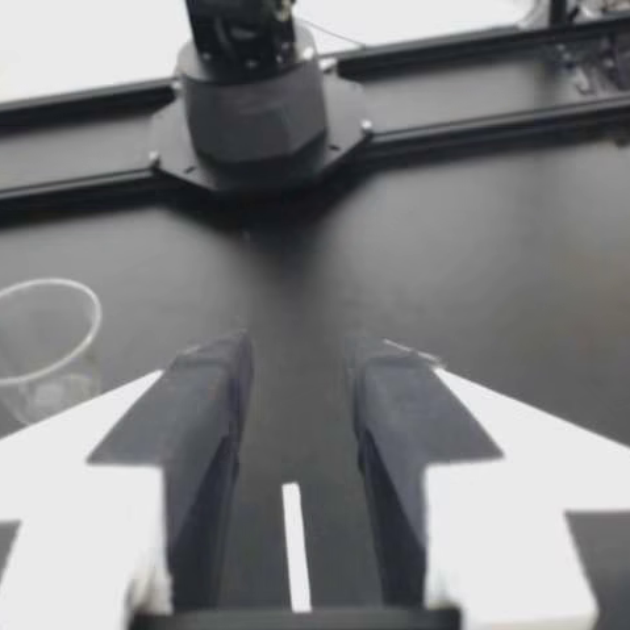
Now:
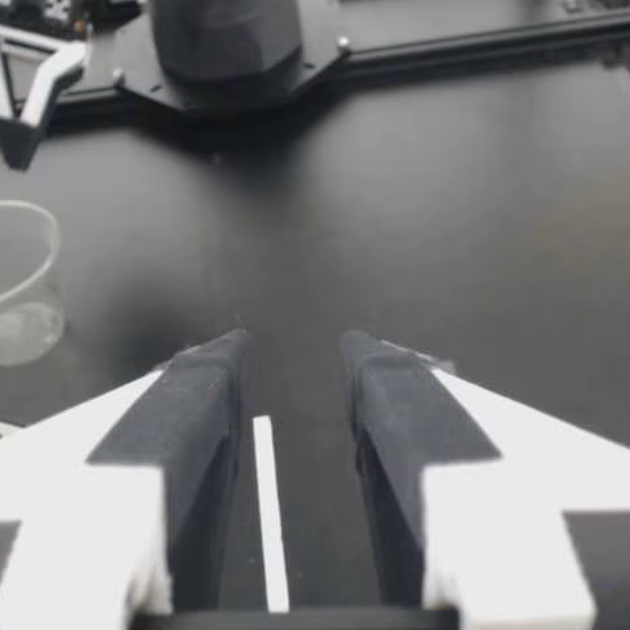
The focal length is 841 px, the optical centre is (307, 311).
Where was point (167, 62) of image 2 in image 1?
[200, 145]
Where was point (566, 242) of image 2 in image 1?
[583, 314]
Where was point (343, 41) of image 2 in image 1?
[367, 124]
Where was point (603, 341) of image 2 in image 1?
[620, 410]
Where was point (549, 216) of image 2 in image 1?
[566, 289]
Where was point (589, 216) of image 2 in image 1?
[605, 289]
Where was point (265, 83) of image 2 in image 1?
[292, 164]
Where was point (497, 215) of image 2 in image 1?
[516, 288]
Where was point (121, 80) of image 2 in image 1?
[157, 162]
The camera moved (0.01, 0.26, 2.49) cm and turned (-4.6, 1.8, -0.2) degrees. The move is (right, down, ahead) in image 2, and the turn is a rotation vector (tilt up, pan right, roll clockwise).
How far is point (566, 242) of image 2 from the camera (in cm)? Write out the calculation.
In image 1: (583, 314)
Lens distortion: small
Without the rotation = (583, 314) rotated by (4.6, -1.8, 0.2) degrees = (555, 248)
Disparity in x = 555 - 566 = -11 px
Pixels from centre = 555 - 307 = 248 px
Depth = (focal length * move right - pixels from centre * move ahead) / disparity = (841 * 0.01 - 248 * 2.49) / (-11) = (8.41 - 617.52) / (-11) = -609.11 / (-11) = 55.4 cm
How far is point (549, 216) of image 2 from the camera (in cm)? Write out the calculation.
In image 1: (566, 289)
Lens distortion: small
Without the rotation = (566, 289) rotated by (4.6, -1.8, 0.2) degrees = (539, 223)
Disparity in x = 539 - 549 = -10 px
Pixels from centre = 539 - 307 = 232 px
Depth = (focal length * move right - pixels from centre * move ahead) / disparity = (841 * 0.01 - 232 * 2.49) / (-10) = (8.41 - 577.68) / (-10) = -569.27 / (-10) = 56.9 cm
